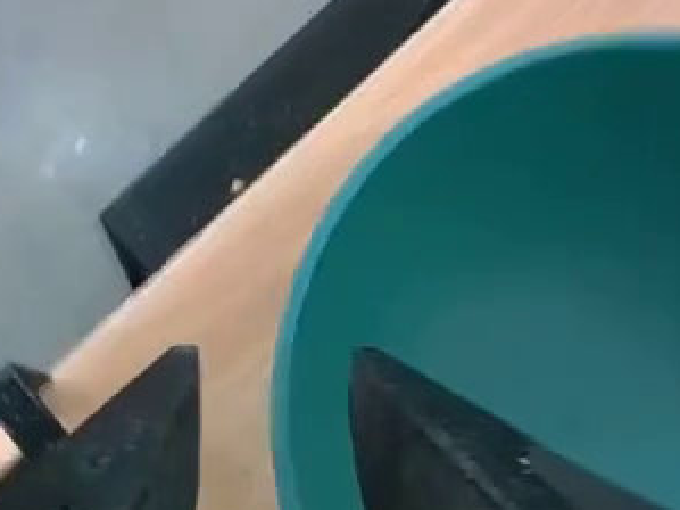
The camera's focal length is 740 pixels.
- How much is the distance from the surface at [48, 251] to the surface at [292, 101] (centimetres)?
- Roughly 63 cm.
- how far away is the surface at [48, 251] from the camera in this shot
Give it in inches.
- Roughly 47 in.
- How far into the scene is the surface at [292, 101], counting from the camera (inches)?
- Roughly 30 in.
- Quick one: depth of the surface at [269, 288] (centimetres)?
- Roughly 22 cm.
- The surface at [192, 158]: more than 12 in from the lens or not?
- Yes.
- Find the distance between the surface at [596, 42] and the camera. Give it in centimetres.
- Roughly 16 cm.
